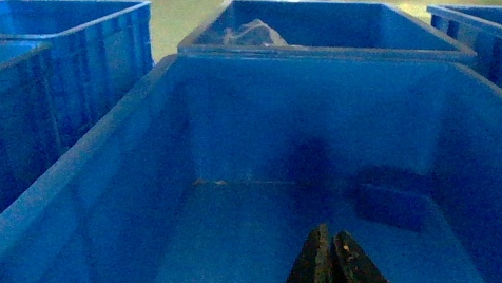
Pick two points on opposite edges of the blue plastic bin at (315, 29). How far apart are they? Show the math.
True span ~ 34.1 cm
Edges: (200, 25), (444, 34)
Span in pixels = sqrt((444 - 200)**2 + (34 - 25)**2) = 244 px
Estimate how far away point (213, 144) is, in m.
0.50
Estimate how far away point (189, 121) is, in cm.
48.1
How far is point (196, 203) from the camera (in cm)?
47.4
